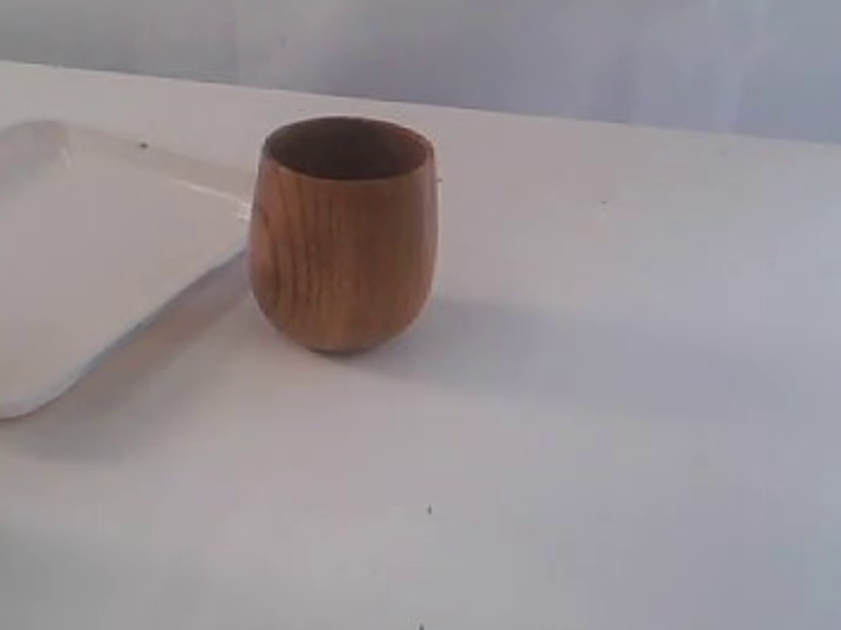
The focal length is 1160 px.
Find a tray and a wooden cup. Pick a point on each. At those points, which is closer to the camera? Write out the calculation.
Tray: at (36, 266), depth ≈ 52.6 cm
Wooden cup: at (342, 235), depth ≈ 43.4 cm
Depths: 43.4 < 52.6
Closer: wooden cup
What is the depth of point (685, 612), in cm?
35.6
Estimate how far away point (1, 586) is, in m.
0.360
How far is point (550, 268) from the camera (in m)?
0.544
